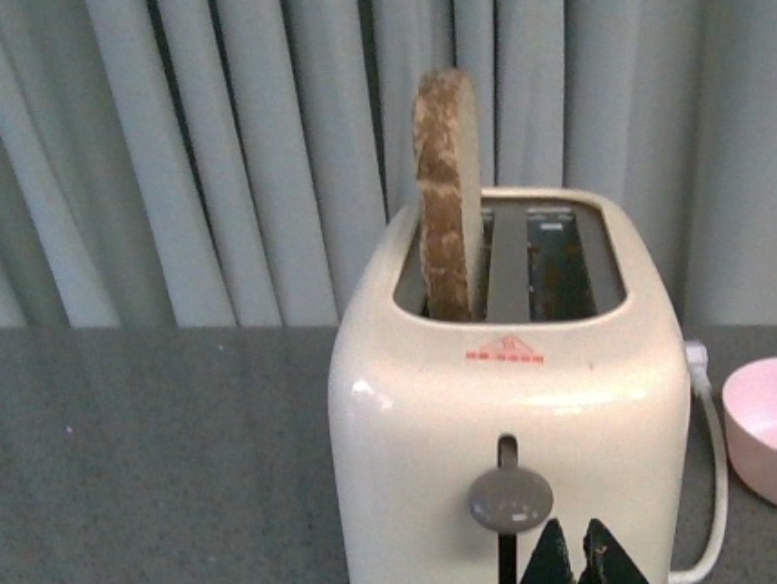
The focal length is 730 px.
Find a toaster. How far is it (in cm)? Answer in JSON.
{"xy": [556, 399], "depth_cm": 21.9}
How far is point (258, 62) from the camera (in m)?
0.49
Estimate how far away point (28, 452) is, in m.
0.46
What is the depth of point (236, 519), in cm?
40.3
